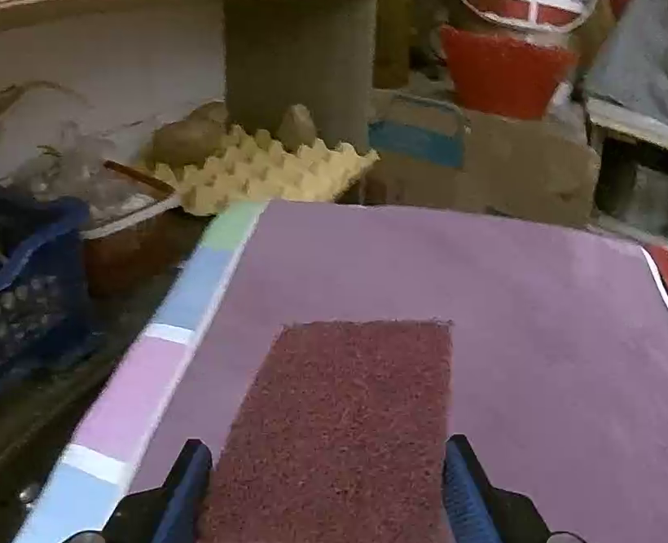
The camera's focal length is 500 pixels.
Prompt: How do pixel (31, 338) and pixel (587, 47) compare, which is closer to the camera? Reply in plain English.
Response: Checking pixel (31, 338) against pixel (587, 47), the one with less depth is pixel (31, 338).

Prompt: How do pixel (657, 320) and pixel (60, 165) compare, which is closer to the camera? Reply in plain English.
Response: Checking pixel (657, 320) against pixel (60, 165), the one with less depth is pixel (657, 320).

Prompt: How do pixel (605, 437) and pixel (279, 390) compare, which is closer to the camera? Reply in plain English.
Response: Checking pixel (605, 437) against pixel (279, 390), the one with less depth is pixel (279, 390).

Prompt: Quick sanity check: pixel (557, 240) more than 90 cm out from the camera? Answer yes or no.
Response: No

